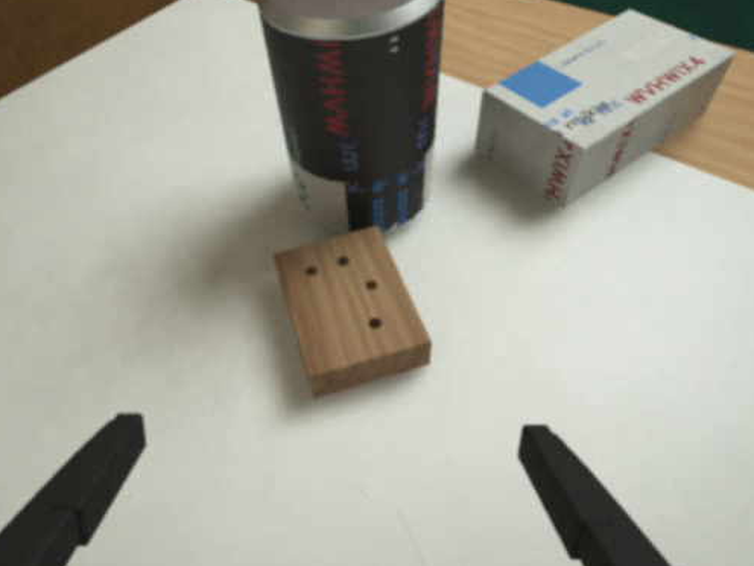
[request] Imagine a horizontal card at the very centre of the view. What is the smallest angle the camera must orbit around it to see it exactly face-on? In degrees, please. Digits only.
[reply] 38
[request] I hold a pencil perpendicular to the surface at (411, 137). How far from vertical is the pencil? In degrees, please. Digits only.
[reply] 90
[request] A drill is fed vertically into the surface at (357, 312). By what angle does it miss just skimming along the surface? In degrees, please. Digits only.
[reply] 90
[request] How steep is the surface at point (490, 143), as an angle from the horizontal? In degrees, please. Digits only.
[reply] 90
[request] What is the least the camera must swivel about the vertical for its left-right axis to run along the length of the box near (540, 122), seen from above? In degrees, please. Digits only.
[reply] 38
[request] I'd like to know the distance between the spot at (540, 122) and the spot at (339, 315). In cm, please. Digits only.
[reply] 14
